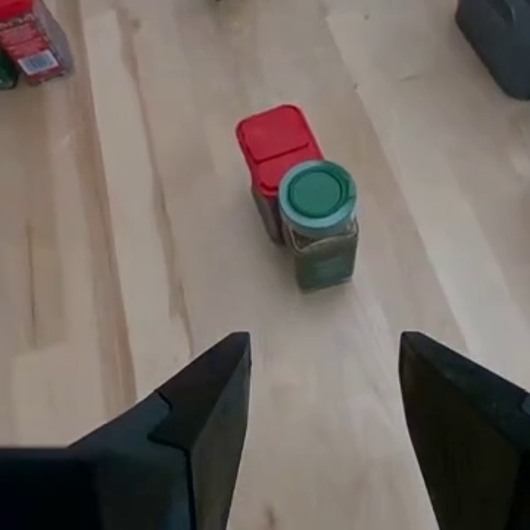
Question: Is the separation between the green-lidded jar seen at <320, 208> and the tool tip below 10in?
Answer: yep

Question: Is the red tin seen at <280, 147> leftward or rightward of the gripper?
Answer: Left.

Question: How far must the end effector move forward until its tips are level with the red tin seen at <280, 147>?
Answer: Close to 225mm.

